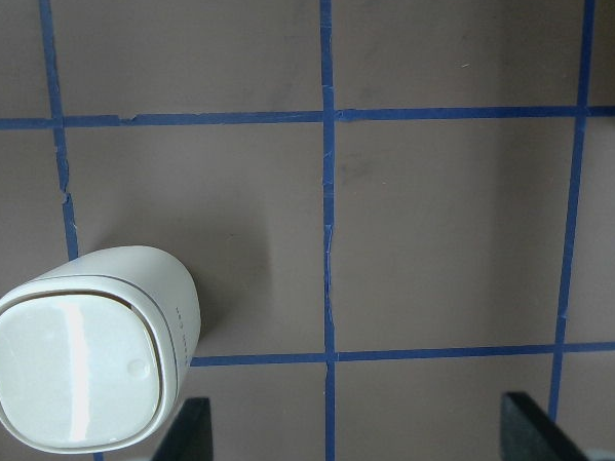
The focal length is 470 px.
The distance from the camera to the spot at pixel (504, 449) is 14.1cm.
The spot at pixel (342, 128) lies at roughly 43.4cm from the camera.
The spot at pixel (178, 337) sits 36.1cm from the camera.
